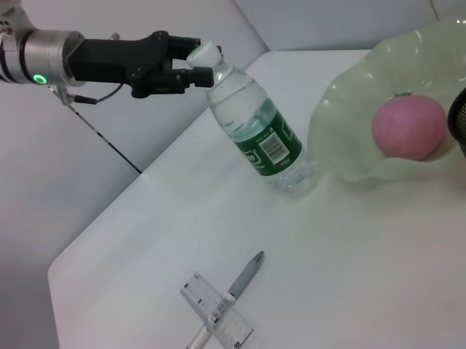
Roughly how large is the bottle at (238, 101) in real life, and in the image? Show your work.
Actual size ≈ 19.4 cm
Endpoints: (199, 46), (301, 191)
Size in pixels = √((301 - 199)² + (191 - 46)²) = 177 px
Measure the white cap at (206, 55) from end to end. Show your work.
Actual size ≈ 3.0 cm
Endpoints: (191, 66), (217, 48)
Size in pixels = √((217 - 191)² + (66 - 48)²) = 32 px
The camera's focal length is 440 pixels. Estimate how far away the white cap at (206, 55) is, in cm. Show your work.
Distance = focal length × actual size / size in pixels = 440 × 3.0 / 32 = 41.2 cm
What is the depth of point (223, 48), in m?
0.861
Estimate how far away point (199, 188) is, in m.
0.663
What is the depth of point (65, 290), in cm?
69.6
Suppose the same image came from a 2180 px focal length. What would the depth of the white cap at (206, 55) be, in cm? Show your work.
Distance = focal length × actual size / size in pixels = 2180 × 3.0 / 32 = 204.4 cm
